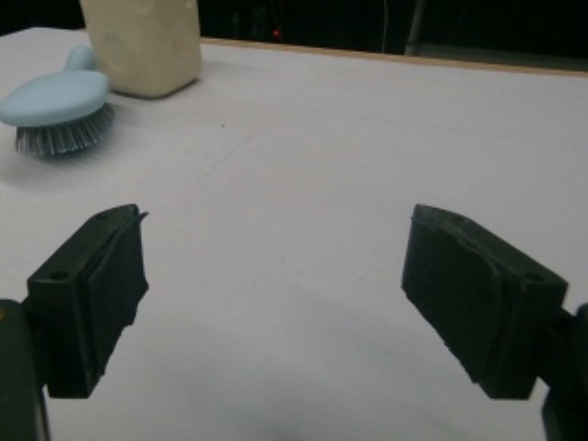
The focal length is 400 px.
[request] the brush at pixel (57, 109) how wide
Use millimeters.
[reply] 79 mm
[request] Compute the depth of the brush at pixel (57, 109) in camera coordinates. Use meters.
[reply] 0.247 m
